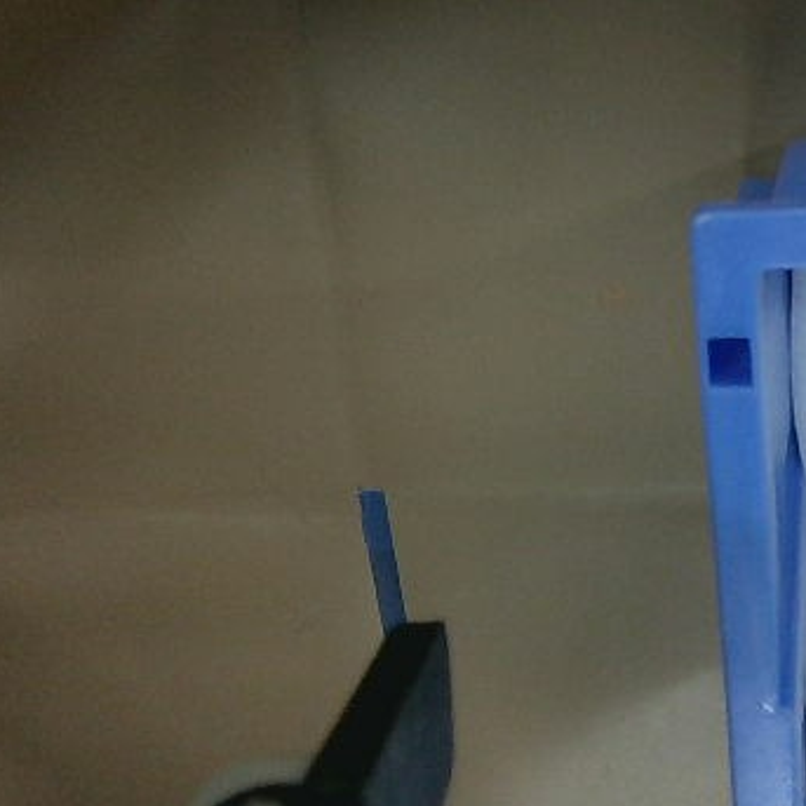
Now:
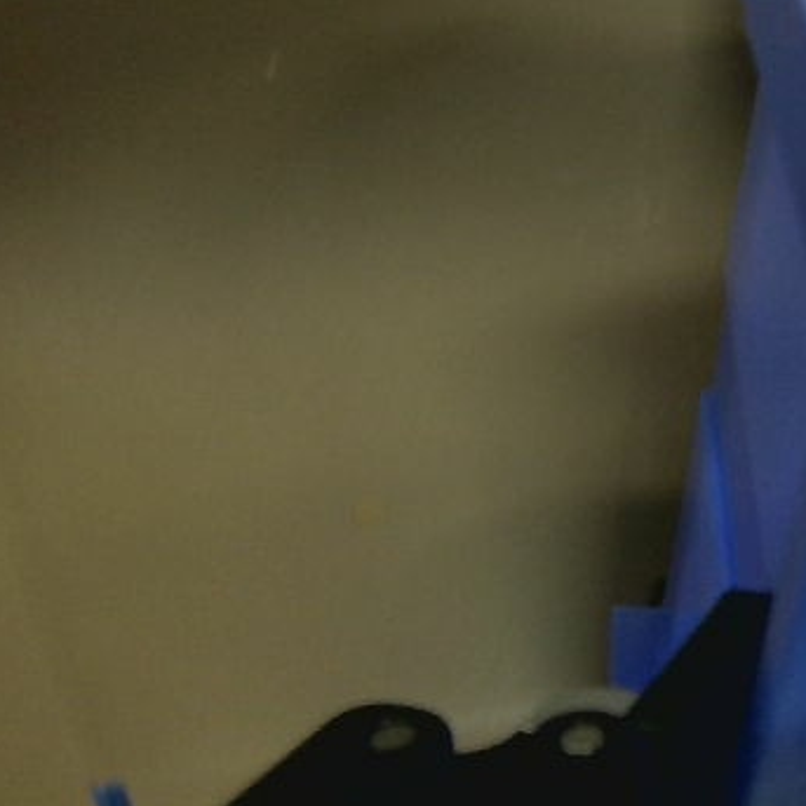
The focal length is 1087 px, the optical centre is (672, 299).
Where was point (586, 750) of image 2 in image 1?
on the gripper
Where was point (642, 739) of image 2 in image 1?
on the gripper
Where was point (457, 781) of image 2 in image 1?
on the gripper
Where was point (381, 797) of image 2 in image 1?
on the gripper
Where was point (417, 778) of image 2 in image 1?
on the gripper
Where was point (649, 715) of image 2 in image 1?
on the gripper
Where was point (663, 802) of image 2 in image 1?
on the gripper
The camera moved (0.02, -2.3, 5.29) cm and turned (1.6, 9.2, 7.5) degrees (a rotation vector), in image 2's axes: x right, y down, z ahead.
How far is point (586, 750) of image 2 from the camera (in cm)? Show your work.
In image 1: it moves with the camera, so can't triangulate
Depth by eye ≈ 10.9 cm
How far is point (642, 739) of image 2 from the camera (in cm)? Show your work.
In image 1: it moves with the camera, so can't triangulate
Depth by eye ≈ 11.0 cm
